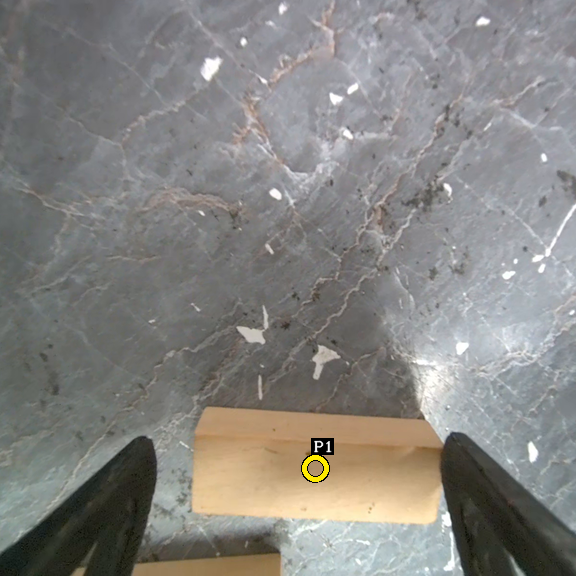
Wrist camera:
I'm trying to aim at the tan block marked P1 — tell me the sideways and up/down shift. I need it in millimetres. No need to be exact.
6mm right and 2mm down to line up with the tan block marked P1.

